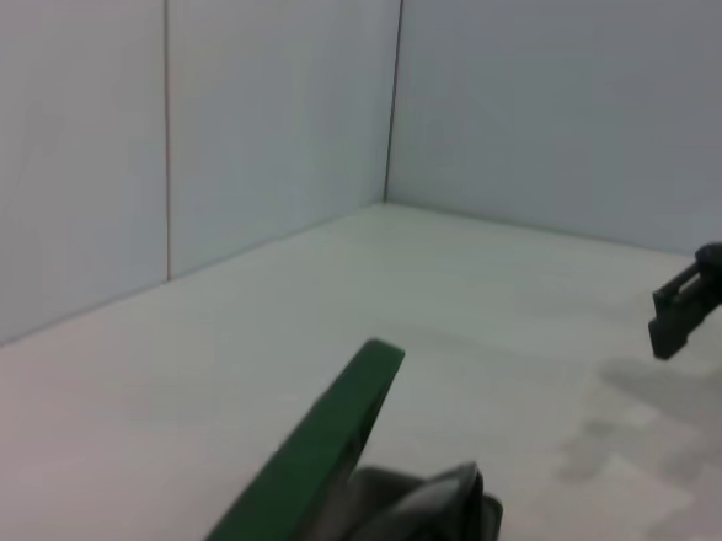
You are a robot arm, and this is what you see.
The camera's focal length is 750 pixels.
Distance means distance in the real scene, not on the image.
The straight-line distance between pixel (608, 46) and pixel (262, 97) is 14.4 inches.
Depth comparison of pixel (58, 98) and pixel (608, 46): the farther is pixel (608, 46).
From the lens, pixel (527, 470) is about 14.5 inches away.
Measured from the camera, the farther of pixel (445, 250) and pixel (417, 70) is pixel (417, 70).
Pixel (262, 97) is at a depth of 24.9 inches.
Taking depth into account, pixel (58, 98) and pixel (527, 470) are 13.1 inches apart.
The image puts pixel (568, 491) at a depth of 13.9 inches.
